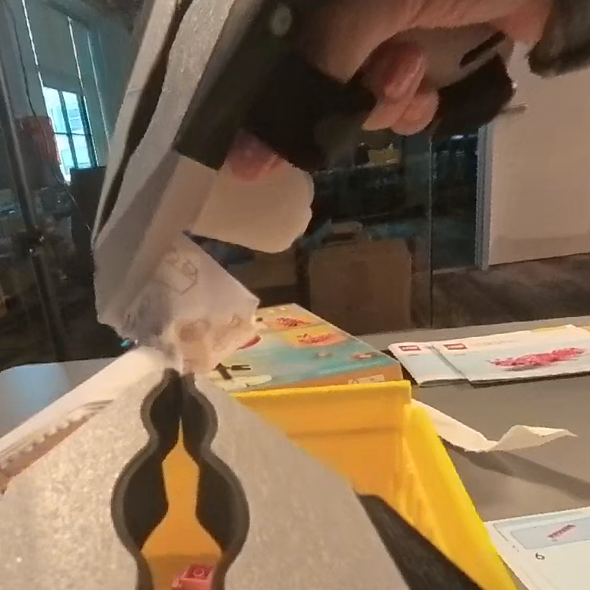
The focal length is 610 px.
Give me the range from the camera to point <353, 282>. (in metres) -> 3.15 m
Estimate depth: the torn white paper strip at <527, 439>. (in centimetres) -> 43 cm
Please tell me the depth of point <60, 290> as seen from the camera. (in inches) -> 173 in
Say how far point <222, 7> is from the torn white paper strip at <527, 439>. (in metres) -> 0.35 m
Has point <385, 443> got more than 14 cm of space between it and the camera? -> Yes
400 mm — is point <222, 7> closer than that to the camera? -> Yes
